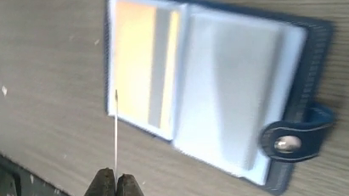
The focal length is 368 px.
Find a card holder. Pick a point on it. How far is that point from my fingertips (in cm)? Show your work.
Where the fingertips would meet: at (116, 179), depth ≈ 14.9 cm
Card holder: at (212, 94), depth ≈ 22.7 cm
Ahead = object depth − fingertip depth = 22.7 − 14.9 = 7.8 cm
Right of the fingertips ≈ 5.8 cm
Down from the fingertips ≈ -4.3 cm
Distance = √(ahead² + right² + down²) = √(7.8² + 5.8² + (-4.3)²) = 10.6 cm
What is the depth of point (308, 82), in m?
0.187
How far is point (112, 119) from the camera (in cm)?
32.1
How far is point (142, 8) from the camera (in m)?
0.247
